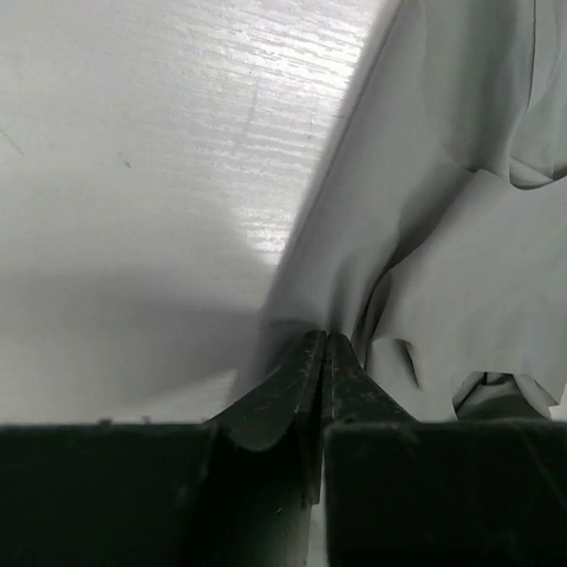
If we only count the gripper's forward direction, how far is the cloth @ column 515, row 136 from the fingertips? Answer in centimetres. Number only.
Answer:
5.6
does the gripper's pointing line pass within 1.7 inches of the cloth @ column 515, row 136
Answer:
nope
